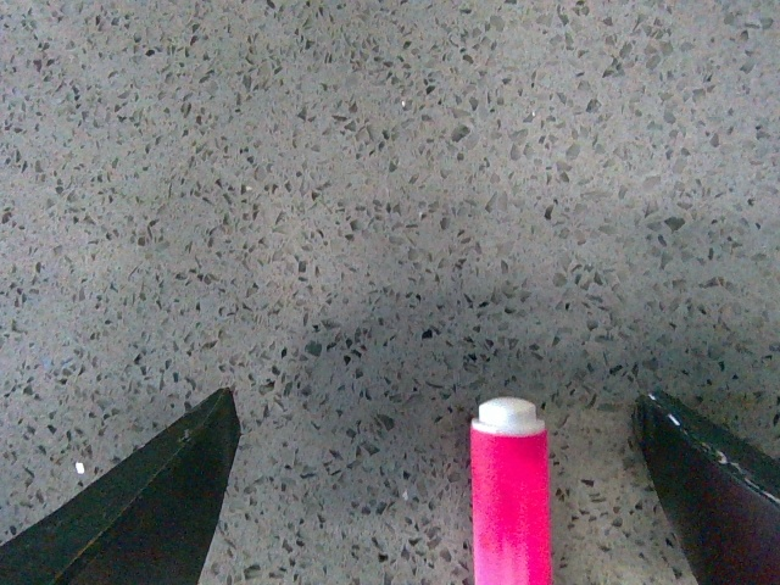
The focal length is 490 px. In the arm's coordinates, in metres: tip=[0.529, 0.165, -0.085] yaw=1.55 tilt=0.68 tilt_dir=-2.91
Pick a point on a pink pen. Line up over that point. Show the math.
Pink pen: at (511, 500)
Spot straight below the gripper: (430, 406)
Offset right in the image ≈ 0.015 m
Offset up in the image ≈ -0.016 m
Image right, in the arm's axes = (cos(yaw), sin(yaw)) = (cos(1.55), sin(1.55)) = (0.021, 1.000)
Image up, in the arm's axes = (-sin(yaw), cos(yaw)) = (-1.000, 0.021)
Move = offset right * image right + offset up * image up = 0.015 * (0.021, 1.000) + (-0.016) * (-1.000, 0.021) = (0.016, 0.015) m
New position = tip + move = (0.529, 0.165) + (0.016, 0.015) = (0.545, 0.180) m
Length of the move = sqrt(0.016^2 + 0.015^2) = 0.022 m
Lined up already (within 0.02 m)? 0.022 >= 0.02, so no
